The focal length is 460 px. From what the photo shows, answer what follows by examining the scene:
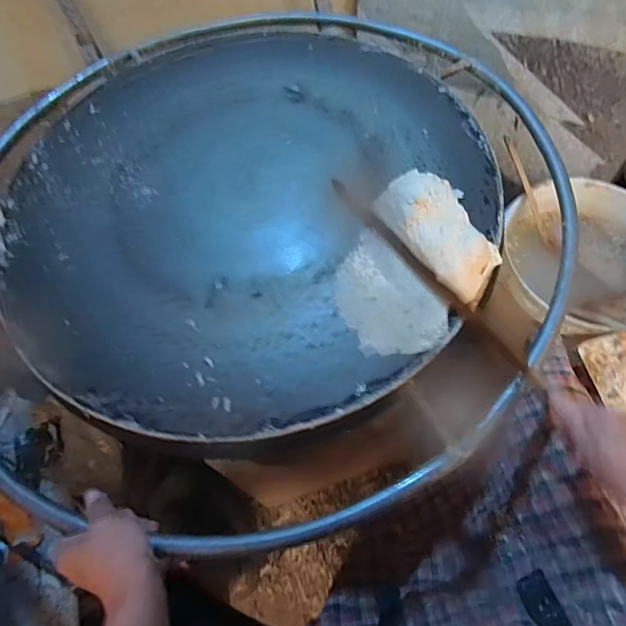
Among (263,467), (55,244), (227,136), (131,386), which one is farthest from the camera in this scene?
(263,467)

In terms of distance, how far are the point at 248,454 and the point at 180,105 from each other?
0.831 m

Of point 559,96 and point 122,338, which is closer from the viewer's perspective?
point 122,338

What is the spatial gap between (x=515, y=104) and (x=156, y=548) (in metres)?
0.705

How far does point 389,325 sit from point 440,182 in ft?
0.611

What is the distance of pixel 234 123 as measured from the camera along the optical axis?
0.659 m

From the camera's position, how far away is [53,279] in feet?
1.849

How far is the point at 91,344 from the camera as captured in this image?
0.525 meters

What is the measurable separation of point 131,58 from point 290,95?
318mm

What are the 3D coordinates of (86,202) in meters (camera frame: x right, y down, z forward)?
(-0.293, -0.146, 0.614)

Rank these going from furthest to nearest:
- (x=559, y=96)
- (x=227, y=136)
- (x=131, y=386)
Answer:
(x=559, y=96)
(x=227, y=136)
(x=131, y=386)

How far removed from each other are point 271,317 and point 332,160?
0.232m

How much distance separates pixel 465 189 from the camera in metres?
0.560

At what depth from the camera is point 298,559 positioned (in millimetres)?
1195

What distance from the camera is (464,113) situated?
61.6 centimetres

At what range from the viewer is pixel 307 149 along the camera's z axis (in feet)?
2.000

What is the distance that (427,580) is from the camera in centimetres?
55.6

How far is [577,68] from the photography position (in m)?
0.742

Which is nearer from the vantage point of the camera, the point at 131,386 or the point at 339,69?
the point at 131,386

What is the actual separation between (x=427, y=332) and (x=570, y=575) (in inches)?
10.96

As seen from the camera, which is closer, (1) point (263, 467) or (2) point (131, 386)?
(2) point (131, 386)

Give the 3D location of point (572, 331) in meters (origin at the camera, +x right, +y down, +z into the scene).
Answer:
(0.394, 0.028, 0.667)

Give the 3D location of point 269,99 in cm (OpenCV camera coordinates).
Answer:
(-6.3, -31.8, 66.7)
